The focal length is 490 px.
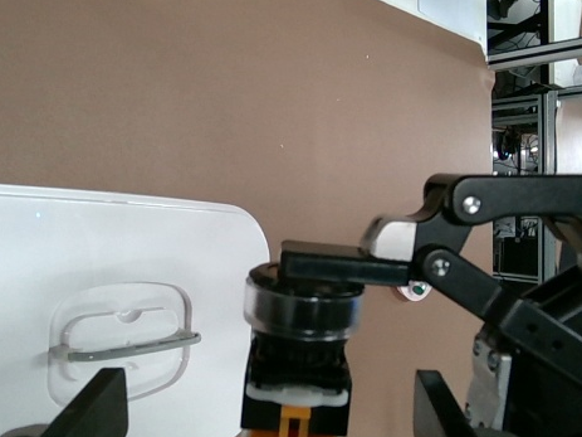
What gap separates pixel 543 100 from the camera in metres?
1.80

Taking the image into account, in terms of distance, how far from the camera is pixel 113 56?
54.1cm

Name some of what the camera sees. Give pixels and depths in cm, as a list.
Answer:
- switch (297, 397): 14.8 cm
- box lid (8, 281): 33.4 cm

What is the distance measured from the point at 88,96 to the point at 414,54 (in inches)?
28.49

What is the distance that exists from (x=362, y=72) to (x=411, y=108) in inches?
7.31

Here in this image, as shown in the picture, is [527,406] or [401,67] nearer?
[527,406]

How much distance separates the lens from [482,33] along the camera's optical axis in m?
1.30

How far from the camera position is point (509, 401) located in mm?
163

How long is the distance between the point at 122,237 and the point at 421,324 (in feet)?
2.74

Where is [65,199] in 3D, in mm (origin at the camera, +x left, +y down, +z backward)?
(166, -14, -362)

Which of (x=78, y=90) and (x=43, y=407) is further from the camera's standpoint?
(x=78, y=90)

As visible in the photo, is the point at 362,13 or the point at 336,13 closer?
the point at 336,13

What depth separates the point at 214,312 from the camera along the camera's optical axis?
18.30 inches

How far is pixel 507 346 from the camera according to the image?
0.541ft

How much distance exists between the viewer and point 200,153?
0.63 metres

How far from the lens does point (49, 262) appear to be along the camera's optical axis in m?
0.35

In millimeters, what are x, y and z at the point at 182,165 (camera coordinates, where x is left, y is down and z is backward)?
(135, -66, -612)

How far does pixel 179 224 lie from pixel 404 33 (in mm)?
757
